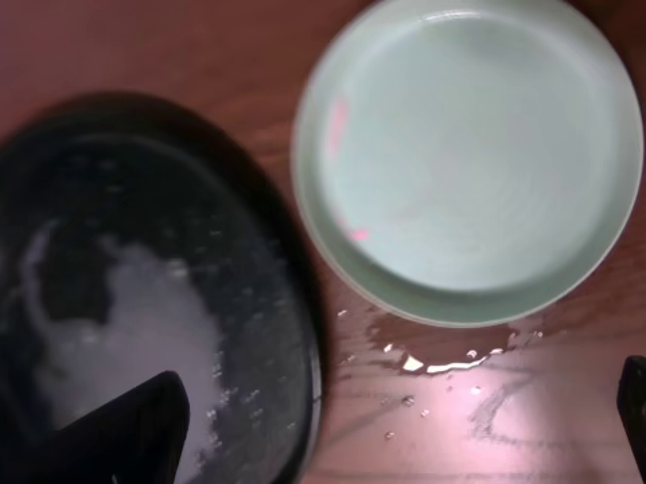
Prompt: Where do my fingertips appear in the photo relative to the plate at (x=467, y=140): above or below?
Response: Below.

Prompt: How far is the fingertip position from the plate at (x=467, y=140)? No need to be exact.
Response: 190mm.

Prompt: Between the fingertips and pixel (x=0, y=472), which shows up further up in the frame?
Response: The fingertips.

